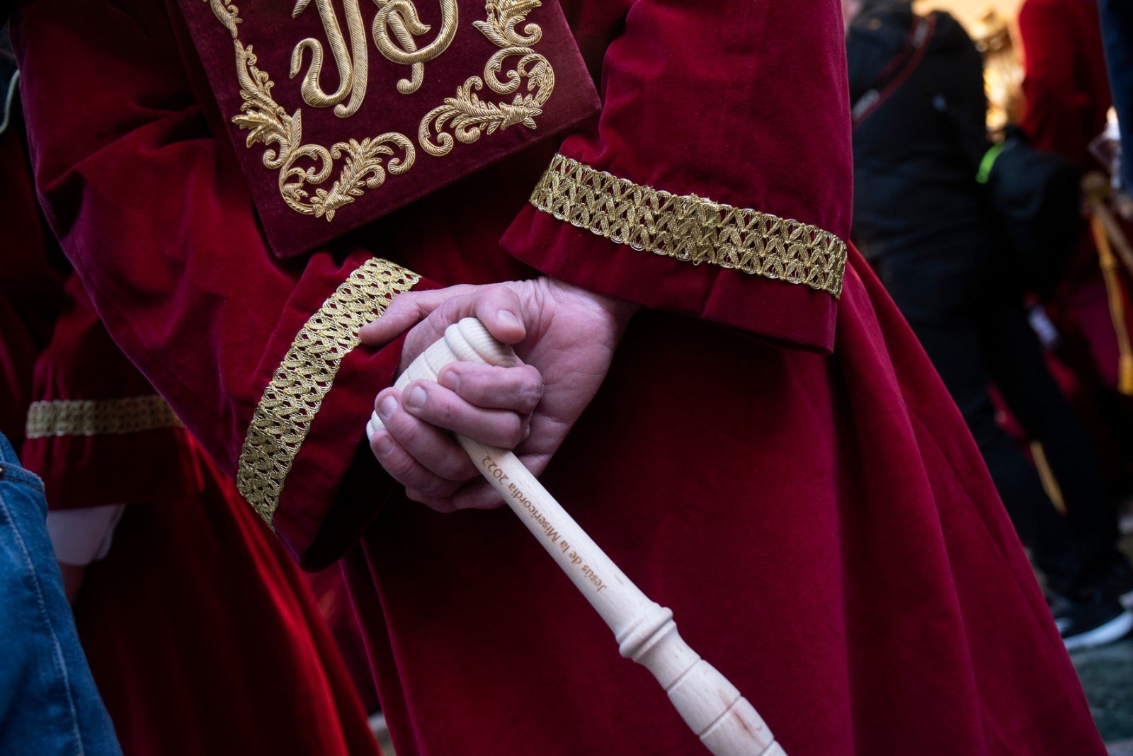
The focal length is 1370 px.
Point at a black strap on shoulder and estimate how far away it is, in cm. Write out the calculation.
Location: (896, 69)
Endpoints: (853, 126), (935, 13)
Apparent span = √((935 − 853)² + (126 − 13)²) = 140 px
True span ≈ 22.0 cm
Distance = focal length × true span / apparent span = 1370 × 22.0 / 140 = 215.3 cm
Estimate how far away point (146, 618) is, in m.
1.377
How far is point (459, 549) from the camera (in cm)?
102.0
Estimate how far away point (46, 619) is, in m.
0.871
